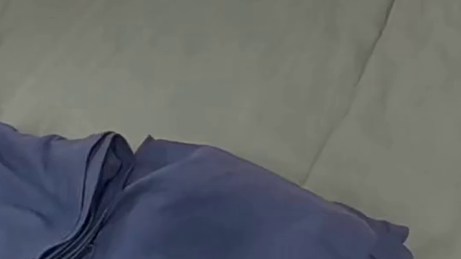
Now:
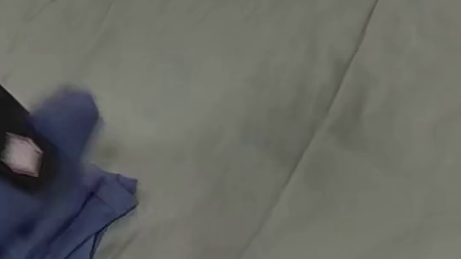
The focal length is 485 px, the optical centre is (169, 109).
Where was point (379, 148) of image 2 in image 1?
[406, 143]
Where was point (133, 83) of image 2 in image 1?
[135, 56]
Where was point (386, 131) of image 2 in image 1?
[412, 125]
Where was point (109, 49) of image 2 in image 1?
[109, 18]
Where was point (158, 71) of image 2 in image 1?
[162, 44]
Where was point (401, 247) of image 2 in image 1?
[431, 255]
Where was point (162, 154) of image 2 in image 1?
[167, 136]
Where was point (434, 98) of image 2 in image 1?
out of view
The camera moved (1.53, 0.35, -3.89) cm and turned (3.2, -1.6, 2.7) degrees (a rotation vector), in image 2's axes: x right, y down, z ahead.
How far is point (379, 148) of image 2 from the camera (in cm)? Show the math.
In image 1: (406, 143)
Lens distortion: too large to triangulate
Depth by eye ≈ 34.0 cm
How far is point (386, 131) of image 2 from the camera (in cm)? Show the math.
In image 1: (412, 125)
Lens distortion: too large to triangulate
Depth by eye ≈ 35.1 cm
